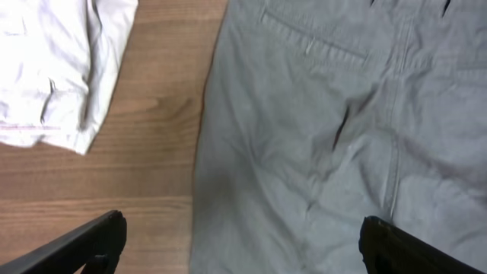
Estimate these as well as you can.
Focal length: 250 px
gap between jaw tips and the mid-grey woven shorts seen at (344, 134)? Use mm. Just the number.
241
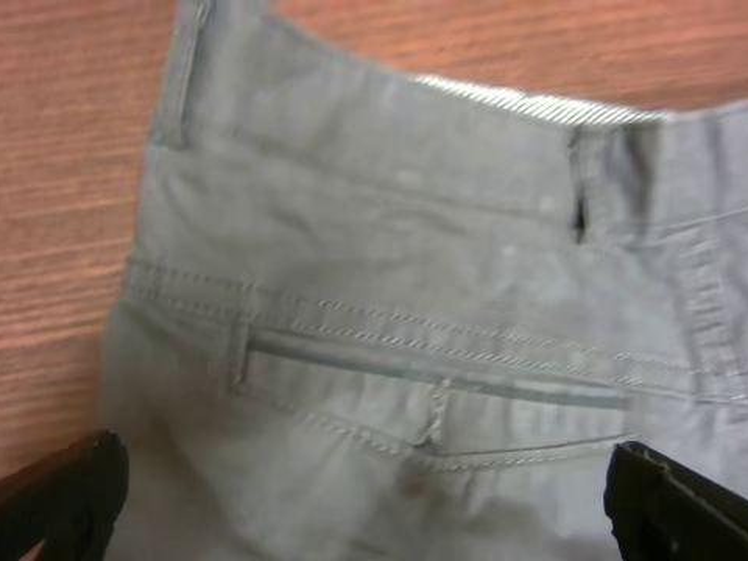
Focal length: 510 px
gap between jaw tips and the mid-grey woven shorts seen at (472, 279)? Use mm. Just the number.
99
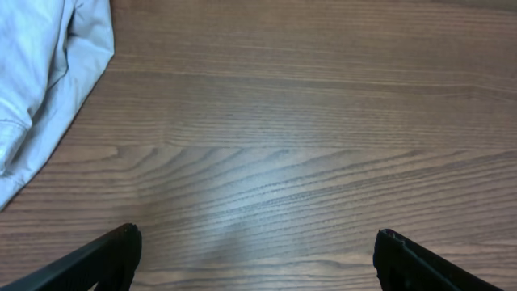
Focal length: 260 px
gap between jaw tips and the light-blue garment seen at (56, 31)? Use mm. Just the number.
288
